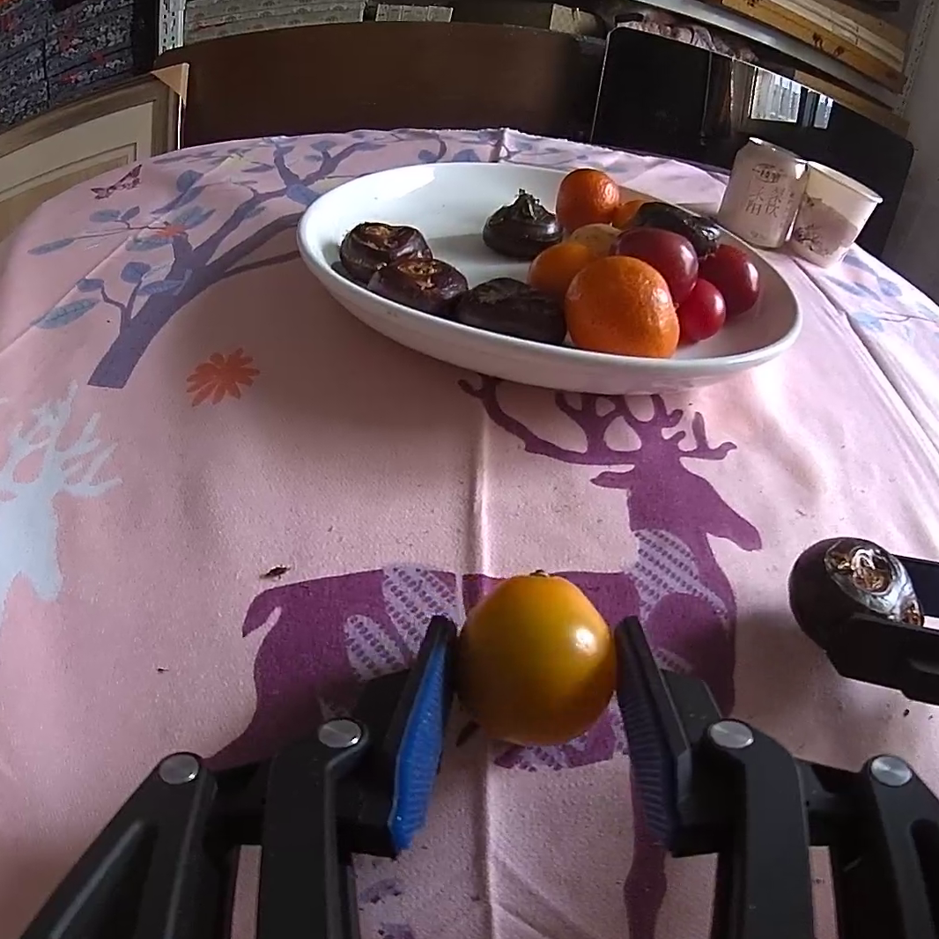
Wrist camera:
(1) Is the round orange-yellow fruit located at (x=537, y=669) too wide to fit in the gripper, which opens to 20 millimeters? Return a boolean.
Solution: true
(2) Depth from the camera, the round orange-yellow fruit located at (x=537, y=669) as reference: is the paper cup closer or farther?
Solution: farther
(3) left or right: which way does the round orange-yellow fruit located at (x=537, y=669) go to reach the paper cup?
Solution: right
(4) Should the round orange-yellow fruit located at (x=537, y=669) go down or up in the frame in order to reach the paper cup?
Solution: up
